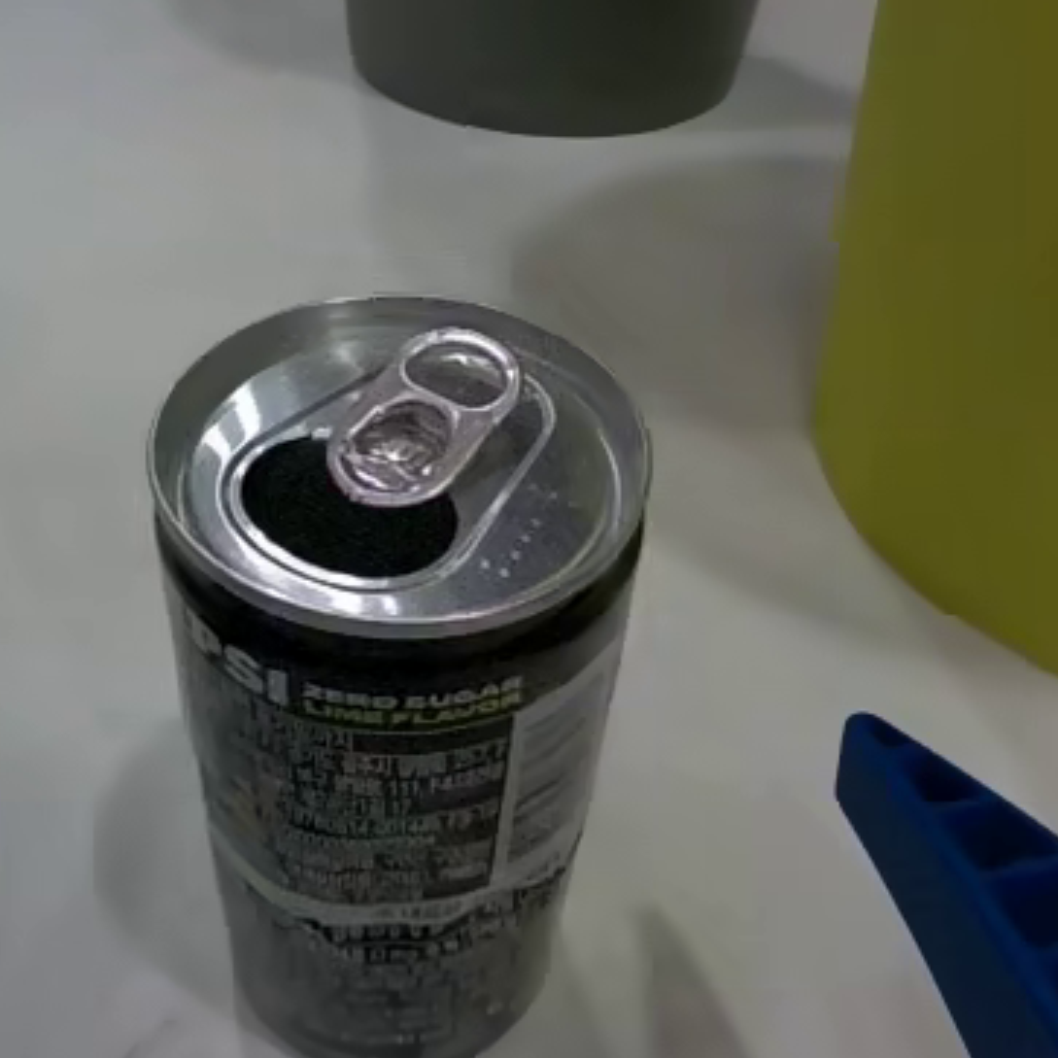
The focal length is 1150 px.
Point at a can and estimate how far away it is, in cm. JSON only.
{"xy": [400, 663], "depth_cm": 10.5}
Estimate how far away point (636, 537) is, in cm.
11.7
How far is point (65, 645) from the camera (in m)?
0.228
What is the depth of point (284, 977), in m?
0.153
